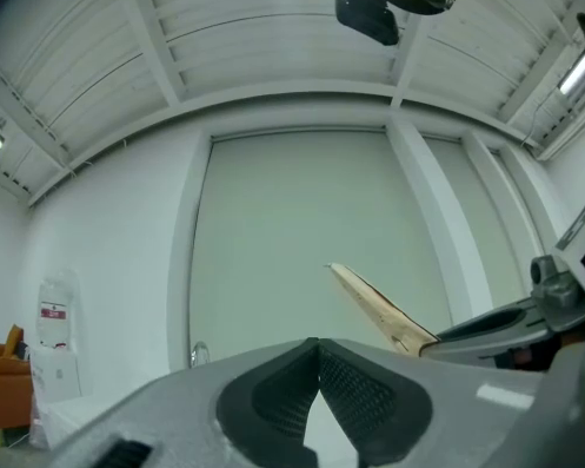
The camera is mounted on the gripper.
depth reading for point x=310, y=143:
1.48 meters
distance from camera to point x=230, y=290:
0.96 meters
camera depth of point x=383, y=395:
0.04 meters
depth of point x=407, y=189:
1.24 meters
